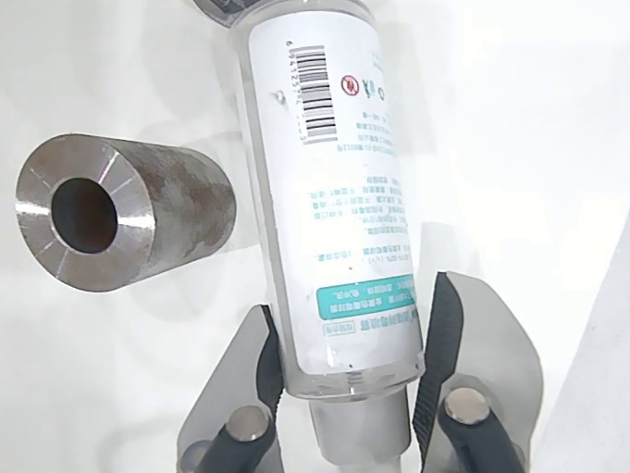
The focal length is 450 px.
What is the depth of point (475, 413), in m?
0.084
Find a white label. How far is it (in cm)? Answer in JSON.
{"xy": [331, 162], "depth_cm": 9.5}
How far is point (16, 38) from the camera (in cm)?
14.3
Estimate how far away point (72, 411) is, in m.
0.182
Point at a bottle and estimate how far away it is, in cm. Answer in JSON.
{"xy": [331, 219], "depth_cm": 9.6}
